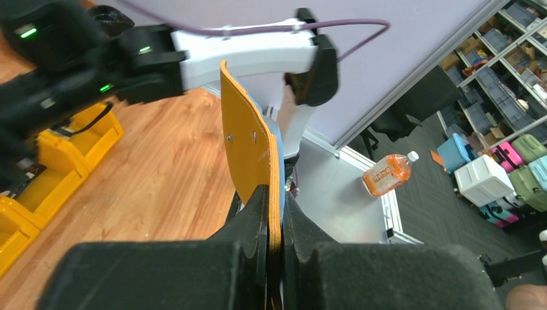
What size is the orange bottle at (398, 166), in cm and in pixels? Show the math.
Physical span ≈ 20.4 cm
Endpoints: (366, 188), (417, 154)
Span in the image = √((417 - 366)² + (188 - 154)²) = 61 px
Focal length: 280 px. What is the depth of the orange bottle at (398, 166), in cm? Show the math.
Depth = focal length · physical span / span in the image = 280 · 20.4 / 61 = 93.6 cm
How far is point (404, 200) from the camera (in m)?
2.73
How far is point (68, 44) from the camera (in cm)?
25.1
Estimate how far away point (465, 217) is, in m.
3.23
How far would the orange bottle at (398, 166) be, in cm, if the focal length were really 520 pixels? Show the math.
Depth = focal length · physical span / span in the image = 520 · 20.4 / 61 = 173.9 cm
